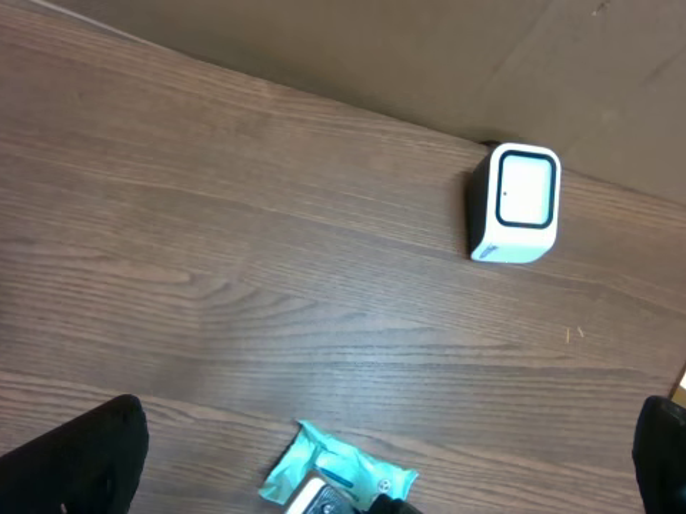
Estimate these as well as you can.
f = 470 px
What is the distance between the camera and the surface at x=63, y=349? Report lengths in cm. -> Approx. 45.2 cm.
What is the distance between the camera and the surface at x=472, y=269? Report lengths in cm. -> Approx. 55.0 cm.
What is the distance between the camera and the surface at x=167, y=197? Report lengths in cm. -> Approx. 51.2 cm.
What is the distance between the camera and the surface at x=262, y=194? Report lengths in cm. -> Approx. 53.2 cm.
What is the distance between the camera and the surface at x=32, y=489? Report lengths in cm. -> Approx. 7.0 cm.
